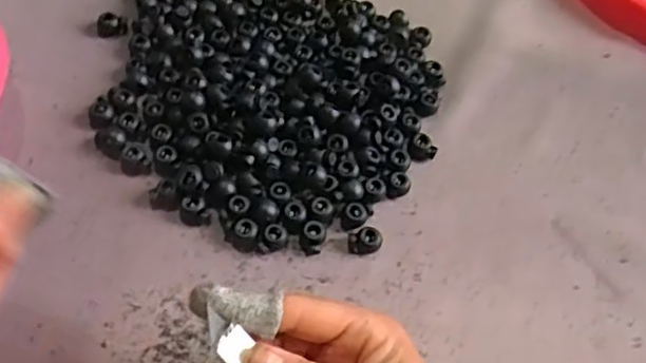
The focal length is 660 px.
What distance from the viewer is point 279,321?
291 mm

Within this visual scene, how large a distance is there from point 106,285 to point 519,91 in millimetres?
298

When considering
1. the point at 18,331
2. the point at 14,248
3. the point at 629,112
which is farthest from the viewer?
the point at 629,112

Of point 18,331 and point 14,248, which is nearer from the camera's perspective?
point 14,248

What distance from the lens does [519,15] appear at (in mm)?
493

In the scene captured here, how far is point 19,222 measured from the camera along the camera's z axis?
0.855 ft

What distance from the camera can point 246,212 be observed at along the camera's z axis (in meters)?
0.39

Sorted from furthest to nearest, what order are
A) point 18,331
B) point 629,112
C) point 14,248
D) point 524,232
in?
point 629,112
point 524,232
point 18,331
point 14,248

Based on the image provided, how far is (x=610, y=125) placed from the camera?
17.74 inches

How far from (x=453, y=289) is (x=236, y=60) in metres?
0.20

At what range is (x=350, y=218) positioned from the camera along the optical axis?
392mm

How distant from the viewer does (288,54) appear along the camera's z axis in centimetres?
45.0

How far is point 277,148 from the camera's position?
0.41 m

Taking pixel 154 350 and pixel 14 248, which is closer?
pixel 14 248

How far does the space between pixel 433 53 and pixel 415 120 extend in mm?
66

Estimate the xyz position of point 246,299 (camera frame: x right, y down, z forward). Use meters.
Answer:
(-0.034, 0.052, 0.291)

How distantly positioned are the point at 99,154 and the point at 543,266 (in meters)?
0.28

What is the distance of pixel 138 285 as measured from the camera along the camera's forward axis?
0.37m

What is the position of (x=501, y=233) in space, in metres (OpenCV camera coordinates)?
(0.109, 0.032, 0.403)

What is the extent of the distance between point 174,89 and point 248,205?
97mm

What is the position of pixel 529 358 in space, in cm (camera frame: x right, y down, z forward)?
(11.4, 9.8, 36.6)

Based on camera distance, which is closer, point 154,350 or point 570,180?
point 154,350

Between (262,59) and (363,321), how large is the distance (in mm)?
198
